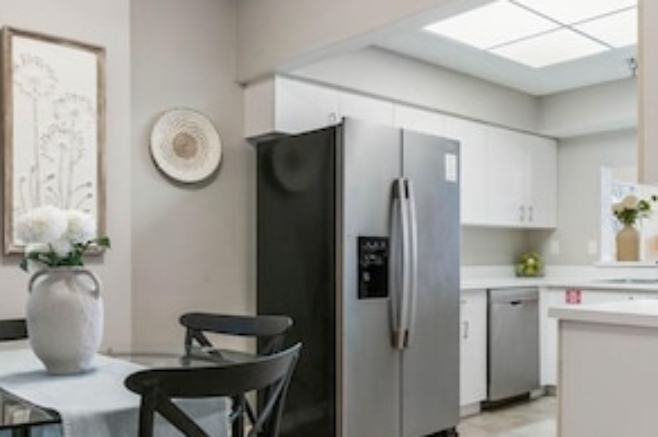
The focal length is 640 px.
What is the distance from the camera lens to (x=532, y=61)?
4651 mm

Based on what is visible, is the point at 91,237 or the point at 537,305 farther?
the point at 537,305

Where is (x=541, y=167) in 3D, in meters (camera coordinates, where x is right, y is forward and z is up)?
(1.92, 5.62, 0.44)

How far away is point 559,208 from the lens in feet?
18.8

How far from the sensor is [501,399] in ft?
15.2

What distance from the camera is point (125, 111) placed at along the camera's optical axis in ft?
11.4

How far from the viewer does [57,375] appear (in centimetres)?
201

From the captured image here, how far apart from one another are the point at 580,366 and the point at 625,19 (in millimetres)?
2434

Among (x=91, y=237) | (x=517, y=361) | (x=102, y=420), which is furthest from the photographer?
(x=517, y=361)

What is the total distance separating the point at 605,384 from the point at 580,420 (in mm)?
179

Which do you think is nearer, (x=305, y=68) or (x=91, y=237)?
(x=91, y=237)

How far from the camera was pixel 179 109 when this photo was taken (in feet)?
12.6

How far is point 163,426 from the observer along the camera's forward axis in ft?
5.21

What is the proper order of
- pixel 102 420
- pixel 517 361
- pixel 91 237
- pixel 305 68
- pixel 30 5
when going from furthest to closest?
pixel 517 361
pixel 305 68
pixel 30 5
pixel 91 237
pixel 102 420

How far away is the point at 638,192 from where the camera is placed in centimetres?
561

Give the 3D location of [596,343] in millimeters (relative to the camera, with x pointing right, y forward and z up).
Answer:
(961, 2195, -450)

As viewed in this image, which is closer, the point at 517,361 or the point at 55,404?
the point at 55,404

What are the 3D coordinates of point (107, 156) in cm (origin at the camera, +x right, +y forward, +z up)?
(-110, 338, 30)

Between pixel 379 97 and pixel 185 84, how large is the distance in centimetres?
133

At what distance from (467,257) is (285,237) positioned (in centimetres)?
212

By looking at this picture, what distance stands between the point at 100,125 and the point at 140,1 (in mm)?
842

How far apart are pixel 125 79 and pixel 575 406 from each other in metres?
2.71

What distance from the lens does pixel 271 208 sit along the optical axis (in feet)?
12.9
